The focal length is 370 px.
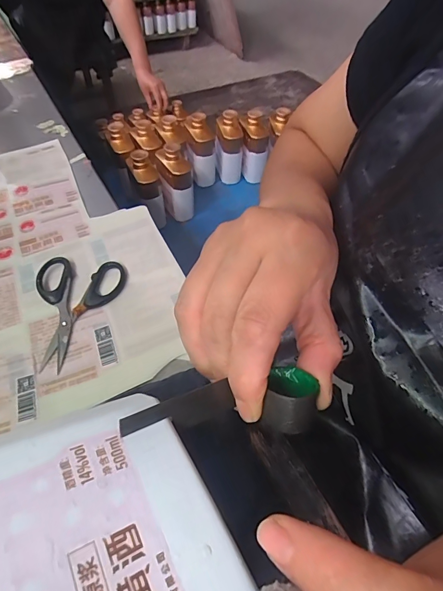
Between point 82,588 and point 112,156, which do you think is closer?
point 82,588

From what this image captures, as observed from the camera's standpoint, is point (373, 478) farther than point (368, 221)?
Yes

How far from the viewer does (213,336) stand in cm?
15.6

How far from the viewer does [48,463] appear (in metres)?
0.115

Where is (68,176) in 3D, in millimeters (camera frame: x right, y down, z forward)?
(-196, -153, 472)

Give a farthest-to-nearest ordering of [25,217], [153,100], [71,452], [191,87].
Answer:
[191,87], [153,100], [25,217], [71,452]

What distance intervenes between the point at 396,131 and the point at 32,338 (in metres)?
0.322

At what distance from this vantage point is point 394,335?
0.193 meters

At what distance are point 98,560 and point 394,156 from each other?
0.759ft

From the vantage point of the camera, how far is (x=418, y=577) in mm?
81

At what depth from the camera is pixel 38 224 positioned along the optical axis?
0.417 metres

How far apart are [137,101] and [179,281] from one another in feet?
7.547

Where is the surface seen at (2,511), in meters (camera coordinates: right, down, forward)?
(-0.061, 0.060, 0.102)

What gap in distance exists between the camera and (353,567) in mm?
85

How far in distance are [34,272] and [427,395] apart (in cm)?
35.6

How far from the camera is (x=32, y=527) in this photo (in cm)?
10.2

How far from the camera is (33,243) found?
400 mm

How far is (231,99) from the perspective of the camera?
177.0 centimetres

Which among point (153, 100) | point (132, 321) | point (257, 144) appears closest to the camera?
point (132, 321)

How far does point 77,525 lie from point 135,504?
0.68 inches

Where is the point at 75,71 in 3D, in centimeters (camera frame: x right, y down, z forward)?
(-68.6, -104.9, 172.4)

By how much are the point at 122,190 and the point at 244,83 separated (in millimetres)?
1317

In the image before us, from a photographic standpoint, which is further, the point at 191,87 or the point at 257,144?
the point at 191,87
